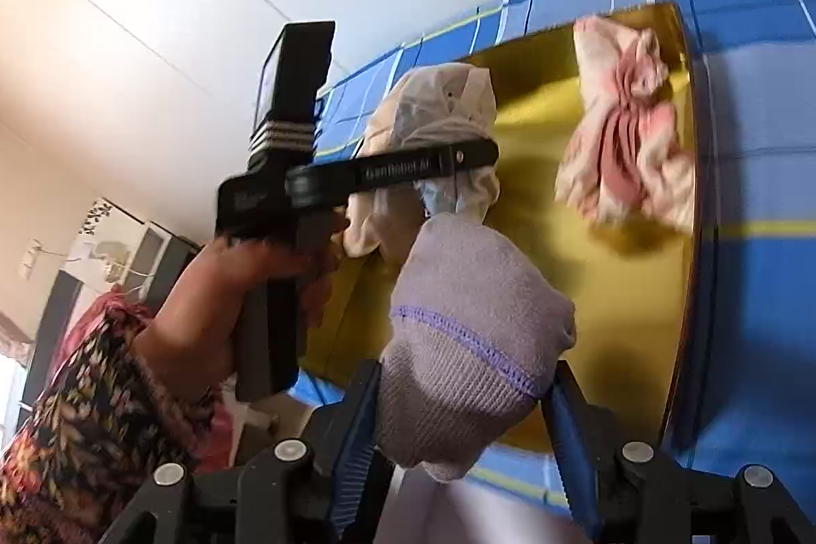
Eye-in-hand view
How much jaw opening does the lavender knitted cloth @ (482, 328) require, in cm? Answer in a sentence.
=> The real-world width of the lavender knitted cloth @ (482, 328) is close to 4.6 centimetres.
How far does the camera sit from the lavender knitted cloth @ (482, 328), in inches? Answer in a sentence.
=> From where the picture was taken, the lavender knitted cloth @ (482, 328) is about 4.3 inches away.
